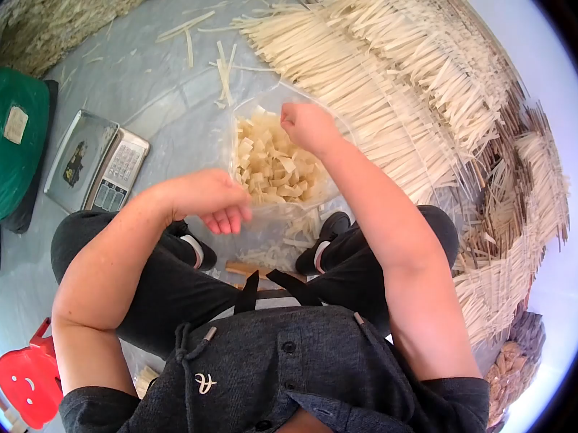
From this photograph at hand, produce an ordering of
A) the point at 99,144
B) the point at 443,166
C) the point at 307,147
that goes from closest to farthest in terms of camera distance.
the point at 307,147, the point at 99,144, the point at 443,166

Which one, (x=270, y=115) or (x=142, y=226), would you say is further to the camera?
(x=270, y=115)

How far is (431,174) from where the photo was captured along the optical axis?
72.0 centimetres

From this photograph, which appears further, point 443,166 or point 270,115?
point 443,166

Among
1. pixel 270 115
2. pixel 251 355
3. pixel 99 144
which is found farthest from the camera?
pixel 99 144

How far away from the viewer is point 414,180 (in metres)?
0.74

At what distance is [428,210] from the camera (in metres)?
0.37

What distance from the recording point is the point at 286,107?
1.156 ft

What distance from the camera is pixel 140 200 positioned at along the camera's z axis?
0.638 feet

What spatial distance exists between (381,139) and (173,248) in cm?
74.1

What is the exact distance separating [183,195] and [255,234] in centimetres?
49.5

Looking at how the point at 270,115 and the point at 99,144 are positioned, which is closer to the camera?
the point at 270,115

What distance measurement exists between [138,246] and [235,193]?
0.438 feet

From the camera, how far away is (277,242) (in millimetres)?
714

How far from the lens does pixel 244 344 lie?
0.19 meters

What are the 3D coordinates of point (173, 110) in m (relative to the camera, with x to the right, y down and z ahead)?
(-0.390, -0.367, 0.621)

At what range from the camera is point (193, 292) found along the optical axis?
32.2cm

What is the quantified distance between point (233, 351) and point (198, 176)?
19.0 cm

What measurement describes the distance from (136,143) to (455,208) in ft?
4.94

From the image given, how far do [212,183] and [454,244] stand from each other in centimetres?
41.0

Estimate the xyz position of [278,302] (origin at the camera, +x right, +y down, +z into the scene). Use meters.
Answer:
(-0.016, 0.142, 0.344)

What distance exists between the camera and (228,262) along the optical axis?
0.67m

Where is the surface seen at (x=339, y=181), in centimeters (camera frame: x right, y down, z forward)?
(7.0, -4.8, 29.9)
